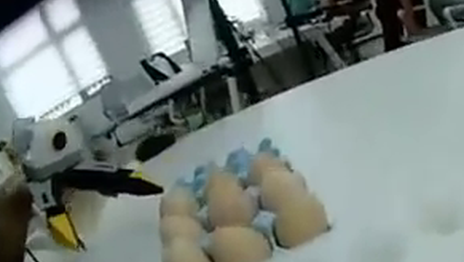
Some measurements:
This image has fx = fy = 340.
The estimated width of the tan egg at pixel (x=302, y=221) is 42 mm.
As far as I can tell, the tan egg at pixel (x=302, y=221) is 253 mm from the camera.
